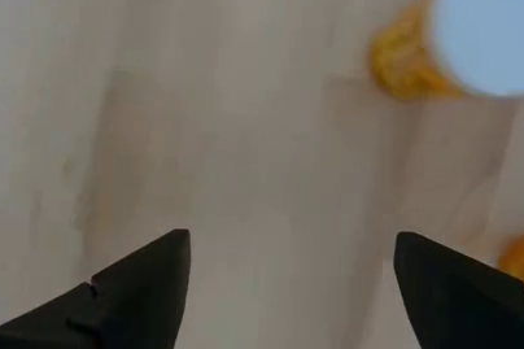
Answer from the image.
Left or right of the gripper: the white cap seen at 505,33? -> right
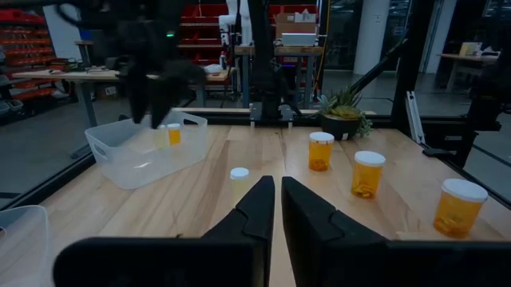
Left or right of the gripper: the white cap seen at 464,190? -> right
